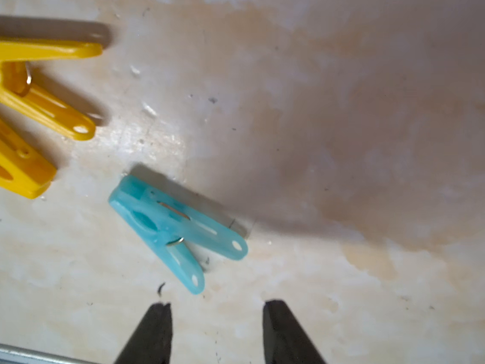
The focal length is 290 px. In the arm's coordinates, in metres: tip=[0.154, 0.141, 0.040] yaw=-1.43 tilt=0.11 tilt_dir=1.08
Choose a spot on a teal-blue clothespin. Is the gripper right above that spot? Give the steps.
Teal-blue clothespin: at (169, 230)
Going straight down, the gripper lands at: (220, 252)
Offset right in the image: about -0.020 m
Offset up in the image: about 0.019 m
Image right, in the arm's axes = (cos(yaw), sin(yaw)) = (cos(-1.43), sin(-1.43)) = (0.140, -0.990)
Image up, in the arm's axes = (-sin(yaw), cos(yaw)) = (0.990, 0.140)
Move = offset right * image right + offset up * image up = -0.020 * (0.140, -0.990) + 0.019 * (0.990, 0.140) = (0.016, 0.022) m
Target = tip + move = (0.154, 0.141) + (0.016, 0.022) = (0.170, 0.163) m
Length of the move = sqrt(0.016^2 + 0.022^2) = 0.027 m
Lined up (within 0.02 m)? 0.027 >= 0.02, so no
